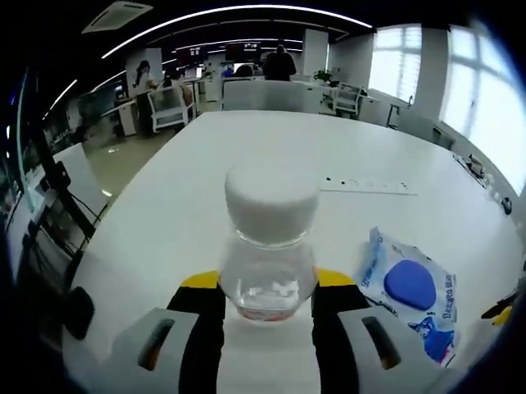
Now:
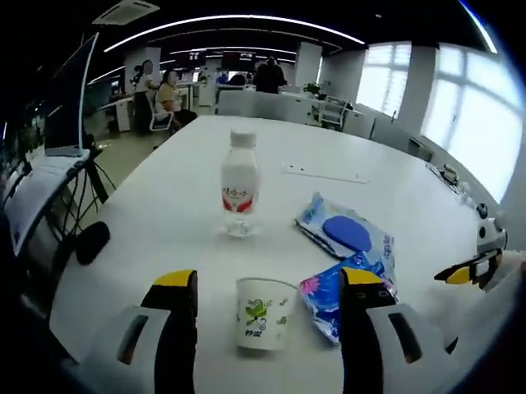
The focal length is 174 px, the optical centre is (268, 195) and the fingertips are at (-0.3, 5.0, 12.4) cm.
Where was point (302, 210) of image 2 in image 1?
[359, 262]
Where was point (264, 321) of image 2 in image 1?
out of view
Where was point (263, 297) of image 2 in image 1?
out of view
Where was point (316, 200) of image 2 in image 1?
[375, 241]
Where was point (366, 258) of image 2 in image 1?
[434, 323]
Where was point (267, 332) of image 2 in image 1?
out of view
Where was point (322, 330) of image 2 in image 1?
out of view
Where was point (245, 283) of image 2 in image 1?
out of view
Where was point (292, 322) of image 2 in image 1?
out of view
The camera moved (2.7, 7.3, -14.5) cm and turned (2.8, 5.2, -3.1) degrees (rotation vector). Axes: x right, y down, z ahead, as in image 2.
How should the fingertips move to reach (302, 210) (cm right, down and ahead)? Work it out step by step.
Match in image 1: (359, 262)
Lens distortion: too large to triangulate
Depth ~ 36.5 cm
Right of the camera = (x - centre x) * depth / focal length = (302 - 268) * 36.5 / 174 = 7.1 cm
Down from the camera = (y - centre y) * depth / focal length = (210 - 195) * 36.5 / 174 = 3.1 cm
From the fingertips = (right, down, depth) - fingertips = (7.1, 3.1, 36.5) - (-0.3, 5.0, 12.4) = (7.4, -1.9, 24.1) cm
If I closed now, would that point be between the fingertips? no
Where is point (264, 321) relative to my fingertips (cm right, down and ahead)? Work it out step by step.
Match in image 1: out of view, so can't triangulate
Depth ~ 14.0 cm
Right of the camera ~ -0.4 cm
Down from the camera ~ 12.5 cm
From the fingertips = (right, down, depth) - fingertips = (-0.4, 12.5, 14.0) - (-0.3, 5.0, 12.4) = (-0.1, 7.5, 1.6) cm
If I closed now, would that point be between the fingertips? no
